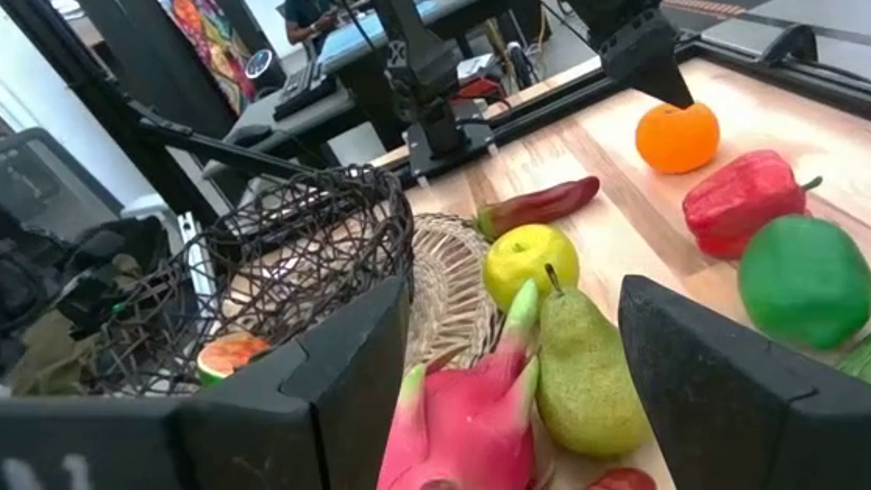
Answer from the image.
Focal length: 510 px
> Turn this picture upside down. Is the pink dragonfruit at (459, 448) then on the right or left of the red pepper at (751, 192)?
Right
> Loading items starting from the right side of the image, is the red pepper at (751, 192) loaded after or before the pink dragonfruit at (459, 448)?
Before
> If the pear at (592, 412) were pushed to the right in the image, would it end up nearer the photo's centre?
No
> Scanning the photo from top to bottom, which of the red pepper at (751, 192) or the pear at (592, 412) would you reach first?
The red pepper
